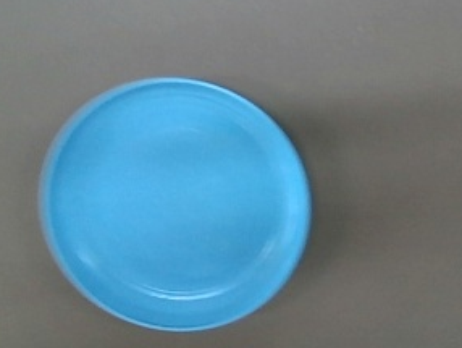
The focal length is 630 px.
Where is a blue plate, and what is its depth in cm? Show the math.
Pixel: (176, 198)
Endpoints: (41, 204), (309, 204)
Span in pixels = 309 - 41 = 268 px
Physical span: about 20.0 cm
Depth = focal length * physical span / span in pixels = 630 * 20.0 / 268 = 47.0 cm
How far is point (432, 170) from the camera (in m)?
0.488
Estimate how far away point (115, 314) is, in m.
0.488
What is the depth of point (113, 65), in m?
0.465
